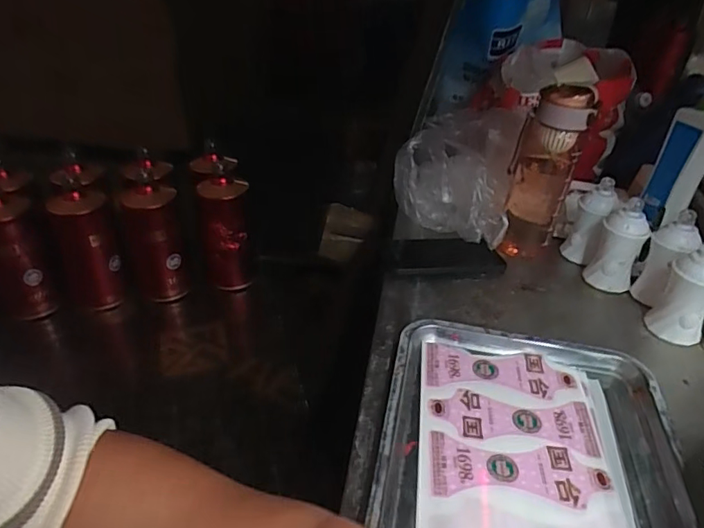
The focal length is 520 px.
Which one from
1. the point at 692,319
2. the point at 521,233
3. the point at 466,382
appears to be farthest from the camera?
the point at 521,233

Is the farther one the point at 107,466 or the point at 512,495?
the point at 512,495

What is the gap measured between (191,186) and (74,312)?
27.5 centimetres

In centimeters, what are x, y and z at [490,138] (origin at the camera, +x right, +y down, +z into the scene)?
(21.2, -19.3, 79.6)

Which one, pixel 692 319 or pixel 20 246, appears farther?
pixel 20 246

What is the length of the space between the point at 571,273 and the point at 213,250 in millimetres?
552

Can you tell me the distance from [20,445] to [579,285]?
63.8cm

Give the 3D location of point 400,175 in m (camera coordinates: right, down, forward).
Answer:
(0.077, -0.141, 0.830)

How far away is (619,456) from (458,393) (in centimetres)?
14.8

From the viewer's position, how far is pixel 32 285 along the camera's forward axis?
814 mm

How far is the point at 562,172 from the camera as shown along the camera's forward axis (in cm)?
68.8

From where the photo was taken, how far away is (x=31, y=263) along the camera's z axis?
80.5cm

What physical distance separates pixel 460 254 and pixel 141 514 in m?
0.521

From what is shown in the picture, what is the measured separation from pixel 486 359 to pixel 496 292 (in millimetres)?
136

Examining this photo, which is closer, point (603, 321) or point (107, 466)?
point (107, 466)

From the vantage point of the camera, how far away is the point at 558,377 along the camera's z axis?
0.535 m

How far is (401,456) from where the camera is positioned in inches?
17.36

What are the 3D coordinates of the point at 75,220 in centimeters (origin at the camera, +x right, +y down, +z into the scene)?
(-41.7, -6.6, 78.2)

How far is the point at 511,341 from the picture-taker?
0.561 m

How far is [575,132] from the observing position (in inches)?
25.12

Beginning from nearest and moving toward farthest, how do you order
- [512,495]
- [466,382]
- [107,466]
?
[107,466] < [512,495] < [466,382]

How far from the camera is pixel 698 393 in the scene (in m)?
0.539

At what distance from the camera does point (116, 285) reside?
844 mm
